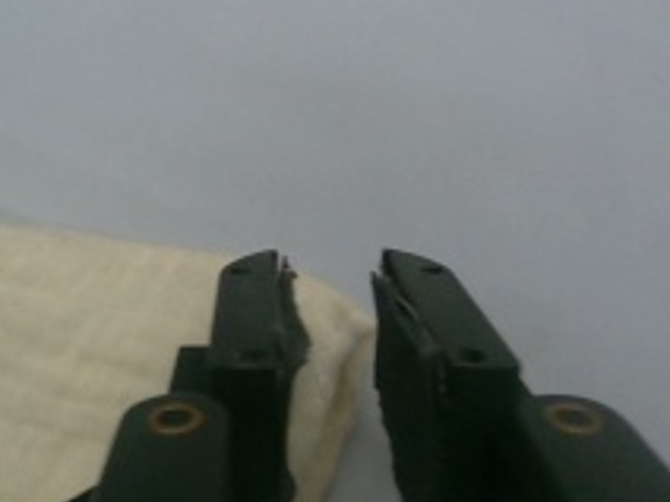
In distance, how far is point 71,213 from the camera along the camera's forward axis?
142 mm

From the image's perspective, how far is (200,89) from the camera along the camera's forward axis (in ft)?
0.53

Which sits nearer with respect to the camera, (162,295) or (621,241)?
(162,295)

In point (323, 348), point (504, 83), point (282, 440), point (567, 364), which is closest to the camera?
point (282, 440)

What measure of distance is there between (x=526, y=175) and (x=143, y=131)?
0.09 m

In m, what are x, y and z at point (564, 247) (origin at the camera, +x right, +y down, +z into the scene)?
(0.045, -0.001, 0.141)

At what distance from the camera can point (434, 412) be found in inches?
3.00

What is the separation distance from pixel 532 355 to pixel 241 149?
2.91 inches

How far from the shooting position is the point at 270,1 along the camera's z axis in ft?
0.58

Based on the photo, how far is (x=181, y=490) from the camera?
5.9 cm

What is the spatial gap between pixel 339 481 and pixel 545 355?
0.148 feet

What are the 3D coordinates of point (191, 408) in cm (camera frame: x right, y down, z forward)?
(-1.5, 1.7, 7.0)

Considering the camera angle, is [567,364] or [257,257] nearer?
[257,257]

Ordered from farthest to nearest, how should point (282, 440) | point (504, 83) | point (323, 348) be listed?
point (504, 83), point (323, 348), point (282, 440)

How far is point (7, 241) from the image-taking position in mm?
131

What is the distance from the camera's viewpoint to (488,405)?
0.248 ft

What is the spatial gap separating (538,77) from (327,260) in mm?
69

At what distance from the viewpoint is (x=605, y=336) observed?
0.430ft

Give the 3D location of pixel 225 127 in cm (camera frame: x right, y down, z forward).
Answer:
(-2.5, -2.8, 15.5)

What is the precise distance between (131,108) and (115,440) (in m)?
0.11

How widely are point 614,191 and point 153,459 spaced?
118 millimetres

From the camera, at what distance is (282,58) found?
167mm

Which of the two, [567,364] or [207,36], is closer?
[567,364]
